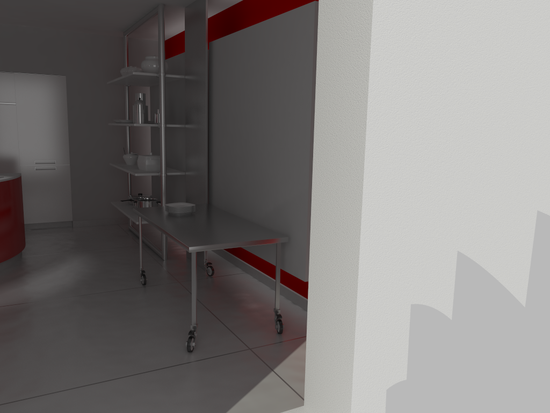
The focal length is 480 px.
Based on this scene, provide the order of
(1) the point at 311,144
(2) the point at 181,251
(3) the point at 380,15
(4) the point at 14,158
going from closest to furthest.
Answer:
(3) the point at 380,15 → (1) the point at 311,144 → (2) the point at 181,251 → (4) the point at 14,158

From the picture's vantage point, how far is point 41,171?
6301 mm

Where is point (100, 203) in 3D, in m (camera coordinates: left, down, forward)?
(2.46, -0.04, 6.73)

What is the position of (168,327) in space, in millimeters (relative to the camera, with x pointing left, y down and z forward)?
(761, 864, 3398)

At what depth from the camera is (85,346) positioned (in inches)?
121

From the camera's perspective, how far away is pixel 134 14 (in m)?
5.18

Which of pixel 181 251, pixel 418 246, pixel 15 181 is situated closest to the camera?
pixel 418 246

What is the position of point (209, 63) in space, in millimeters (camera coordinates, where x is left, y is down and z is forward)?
(624, -1352, 4515)

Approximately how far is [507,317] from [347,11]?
1.43 metres

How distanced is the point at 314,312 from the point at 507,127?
3.40 ft

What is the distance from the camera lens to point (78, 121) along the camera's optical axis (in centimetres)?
642

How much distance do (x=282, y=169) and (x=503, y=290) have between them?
5.87ft

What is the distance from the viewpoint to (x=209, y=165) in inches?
183

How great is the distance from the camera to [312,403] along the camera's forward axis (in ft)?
6.24

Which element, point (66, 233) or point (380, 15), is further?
point (66, 233)

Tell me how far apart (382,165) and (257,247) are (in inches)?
92.9

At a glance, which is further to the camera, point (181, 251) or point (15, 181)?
point (181, 251)

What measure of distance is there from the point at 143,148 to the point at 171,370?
4655 mm

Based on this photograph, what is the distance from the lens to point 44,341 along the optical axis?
10.3 feet

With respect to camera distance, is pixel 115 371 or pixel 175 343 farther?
pixel 175 343

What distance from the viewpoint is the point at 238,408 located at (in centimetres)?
244

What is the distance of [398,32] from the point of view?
1520 mm

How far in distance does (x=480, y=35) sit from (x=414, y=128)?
0.44m
